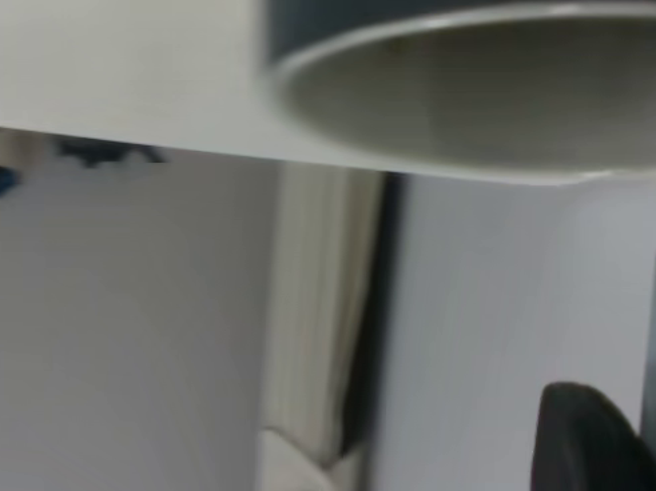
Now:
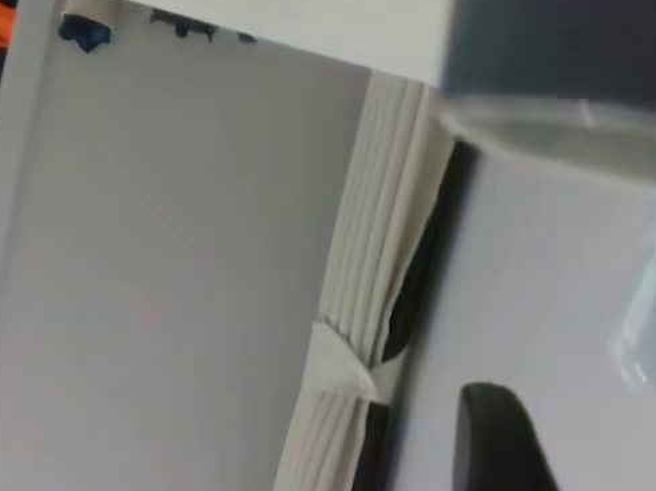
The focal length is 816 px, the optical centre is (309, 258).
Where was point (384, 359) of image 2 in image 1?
[340, 455]
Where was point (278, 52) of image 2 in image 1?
[188, 171]
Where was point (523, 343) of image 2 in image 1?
[470, 413]
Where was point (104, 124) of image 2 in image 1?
[21, 265]
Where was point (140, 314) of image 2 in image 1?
[81, 455]
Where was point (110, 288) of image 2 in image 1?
[45, 433]
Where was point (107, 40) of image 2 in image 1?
[16, 183]
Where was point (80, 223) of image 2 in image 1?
[7, 370]
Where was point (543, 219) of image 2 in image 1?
[466, 288]
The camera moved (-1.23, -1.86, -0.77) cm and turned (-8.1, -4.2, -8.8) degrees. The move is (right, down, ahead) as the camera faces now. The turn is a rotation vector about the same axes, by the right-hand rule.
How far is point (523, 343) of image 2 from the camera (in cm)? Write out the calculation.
In image 1: (470, 413)
Lens distortion: small
Without the rotation = (470, 413) rotated by (8.1, 4.2, 8.8) degrees = (512, 325)
Disparity in y = 325 - 343 = -18 px
Pixels from centre = 325 - 258 = 67 px
Depth = (focal length × move down - pixels from centre × move ahead) / disparity = (816 × (-1.86) - 67 × (-0.77)) / (-18) = (-1517.76 - (-51.59)) / (-18) = -1466.17 / (-18) = 81.5 cm
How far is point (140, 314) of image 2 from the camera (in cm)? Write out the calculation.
In image 1: (81, 455)
Lens distortion: small
Without the rotation = (81, 455) rotated by (8.1, 4.2, 8.8) degrees = (131, 303)
Disparity in y = 303 - 314 = -11 px
Pixels from centre = 303 - 258 = 45 px
Depth = (focal length × move down - pixels from centre × move ahead) / disparity = (816 × (-1.86) - 45 × (-0.77)) / (-11) = (-1517.76 - (-34.65)) / (-11) = -1483.11 / (-11) = 134.8 cm
